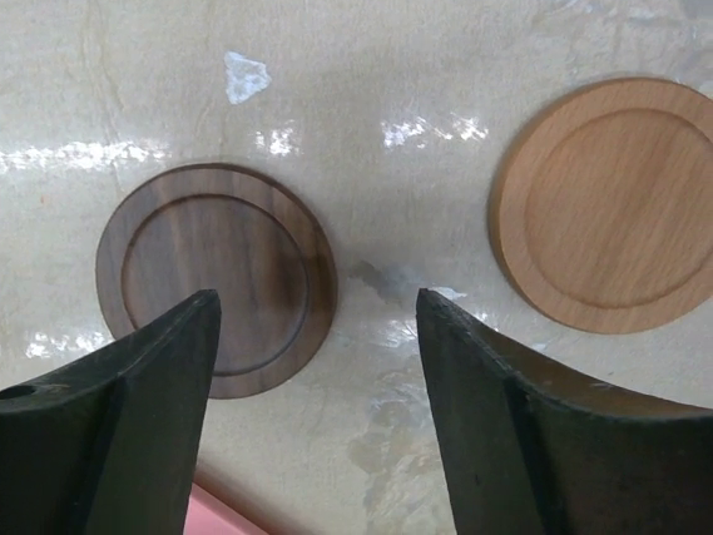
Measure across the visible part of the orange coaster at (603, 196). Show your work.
Actual span: about 8.7 cm
Edge pixels: (600, 83), (600, 331)
Span in the image = 331 - 83 = 248 px
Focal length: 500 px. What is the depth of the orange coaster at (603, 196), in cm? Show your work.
Depth = focal length * actual span / span in the image = 500 * 8.7 / 248 = 17.5 cm
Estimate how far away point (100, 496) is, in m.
0.071
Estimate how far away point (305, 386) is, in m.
0.195
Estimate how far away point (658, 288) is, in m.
0.176
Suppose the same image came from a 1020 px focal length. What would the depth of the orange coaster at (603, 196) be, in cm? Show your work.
Depth = focal length * actual span / span in the image = 1020 * 8.7 / 248 = 35.8 cm
